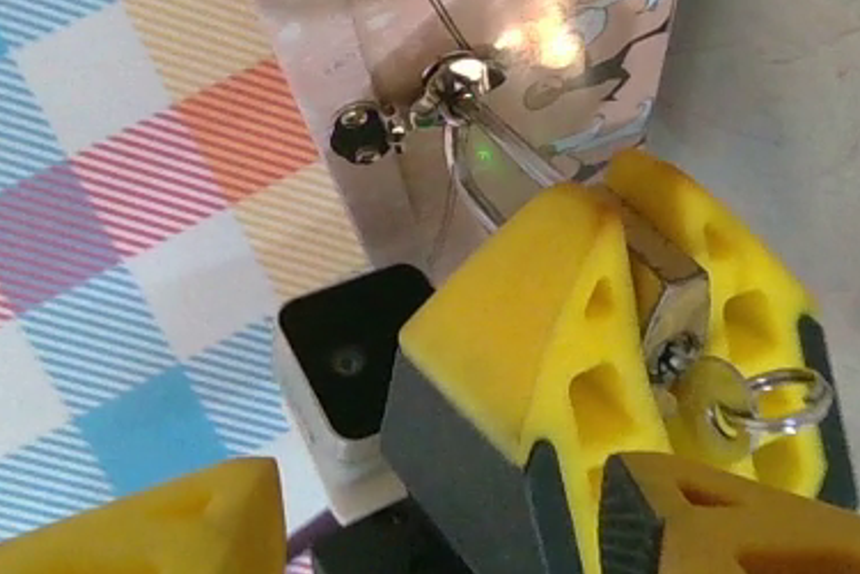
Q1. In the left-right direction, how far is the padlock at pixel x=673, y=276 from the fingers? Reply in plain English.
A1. Looks like 0.033 m right.

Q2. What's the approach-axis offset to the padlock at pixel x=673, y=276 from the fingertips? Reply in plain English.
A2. About 0.041 m along the axis.

